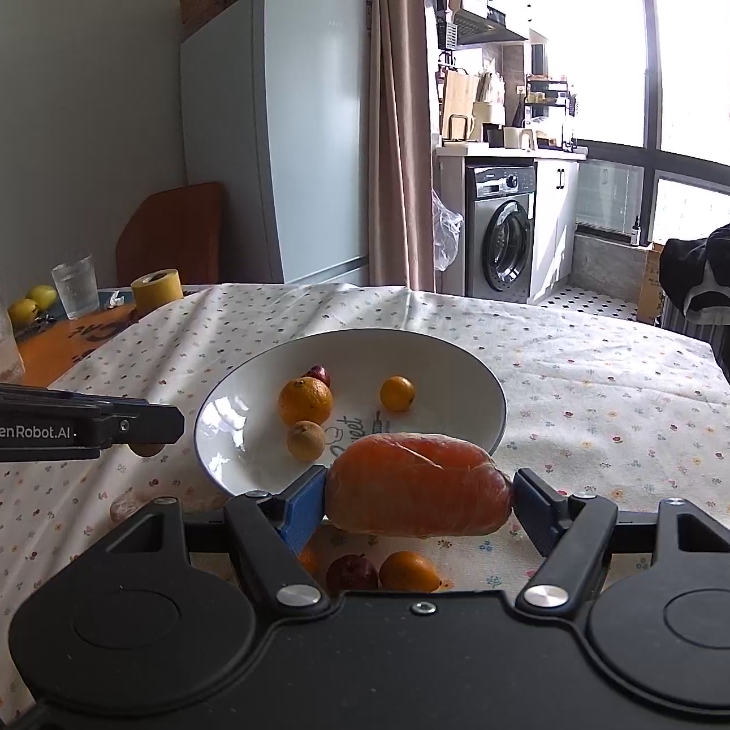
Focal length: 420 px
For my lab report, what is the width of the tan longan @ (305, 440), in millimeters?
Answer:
I'd say 26mm.
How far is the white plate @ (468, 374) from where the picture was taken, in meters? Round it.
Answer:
0.31m, roughly.
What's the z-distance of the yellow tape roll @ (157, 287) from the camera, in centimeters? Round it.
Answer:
Approximately 51cm.
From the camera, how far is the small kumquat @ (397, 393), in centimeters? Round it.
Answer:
About 30cm.
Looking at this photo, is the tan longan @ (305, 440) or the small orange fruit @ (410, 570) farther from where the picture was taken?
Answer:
That would be the tan longan.
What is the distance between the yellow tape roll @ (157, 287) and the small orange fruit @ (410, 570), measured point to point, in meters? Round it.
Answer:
It's about 0.54m.
